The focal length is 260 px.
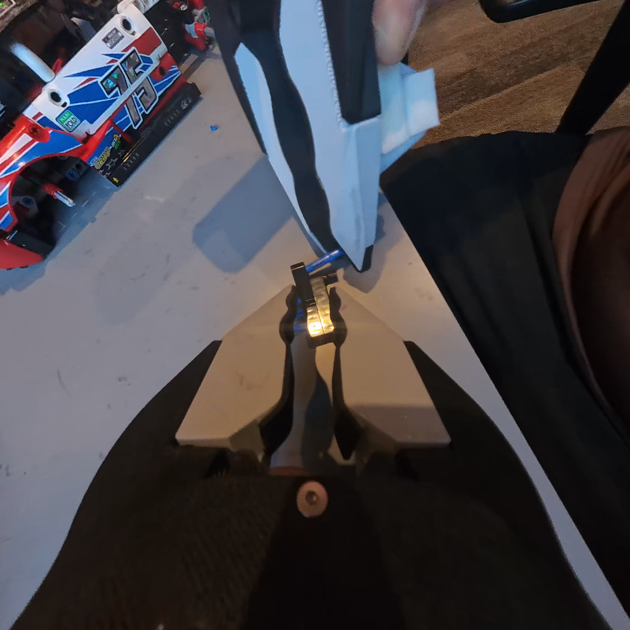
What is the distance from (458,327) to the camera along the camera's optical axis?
141mm

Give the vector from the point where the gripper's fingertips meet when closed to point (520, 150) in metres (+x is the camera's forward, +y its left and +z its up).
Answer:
(0.104, -0.200, 0.145)

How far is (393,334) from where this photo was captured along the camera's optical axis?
98mm

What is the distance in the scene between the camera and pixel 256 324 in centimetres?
10.3

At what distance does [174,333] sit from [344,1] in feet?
0.53

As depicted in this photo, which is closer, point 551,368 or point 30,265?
point 30,265

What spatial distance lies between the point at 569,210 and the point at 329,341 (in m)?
0.25

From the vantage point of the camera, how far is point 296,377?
0.15m

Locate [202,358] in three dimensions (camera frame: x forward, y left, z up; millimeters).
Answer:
(87, 37, -14)

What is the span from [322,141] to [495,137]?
27.8cm

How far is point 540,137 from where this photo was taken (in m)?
0.26

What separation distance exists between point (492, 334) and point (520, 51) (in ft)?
4.59

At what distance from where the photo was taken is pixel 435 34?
1066mm

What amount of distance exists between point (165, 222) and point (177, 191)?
0.03 m

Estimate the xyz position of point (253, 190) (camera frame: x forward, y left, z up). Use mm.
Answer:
(180, 42, 85)

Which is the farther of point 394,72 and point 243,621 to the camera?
point 394,72

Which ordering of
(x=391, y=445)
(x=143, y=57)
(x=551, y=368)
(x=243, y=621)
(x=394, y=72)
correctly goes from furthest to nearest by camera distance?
(x=551, y=368)
(x=143, y=57)
(x=394, y=72)
(x=391, y=445)
(x=243, y=621)

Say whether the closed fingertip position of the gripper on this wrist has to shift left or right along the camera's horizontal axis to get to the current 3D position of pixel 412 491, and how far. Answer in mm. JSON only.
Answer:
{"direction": "right", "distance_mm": 19}

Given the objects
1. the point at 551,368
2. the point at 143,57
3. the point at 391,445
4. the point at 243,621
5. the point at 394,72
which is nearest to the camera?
the point at 243,621

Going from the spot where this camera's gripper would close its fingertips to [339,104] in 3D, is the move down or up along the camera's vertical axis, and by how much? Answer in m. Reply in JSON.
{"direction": "up", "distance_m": 0.050}

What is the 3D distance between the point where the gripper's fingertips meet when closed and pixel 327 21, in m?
0.10

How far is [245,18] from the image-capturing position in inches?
3.96

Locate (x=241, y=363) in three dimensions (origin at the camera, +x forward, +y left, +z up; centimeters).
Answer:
(8.6, 2.4, -1.6)

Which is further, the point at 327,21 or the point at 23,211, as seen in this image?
the point at 23,211

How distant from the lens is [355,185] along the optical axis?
0.328ft

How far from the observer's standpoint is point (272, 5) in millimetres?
100

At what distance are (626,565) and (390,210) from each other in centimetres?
28.4
